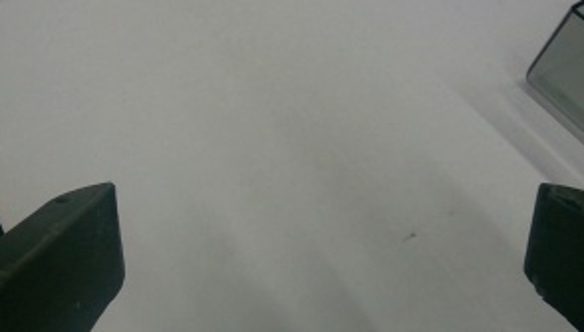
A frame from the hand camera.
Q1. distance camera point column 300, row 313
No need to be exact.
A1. About 0.15m

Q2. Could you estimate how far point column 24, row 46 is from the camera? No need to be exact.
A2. About 0.20m

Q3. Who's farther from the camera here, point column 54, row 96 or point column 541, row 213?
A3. Point column 54, row 96

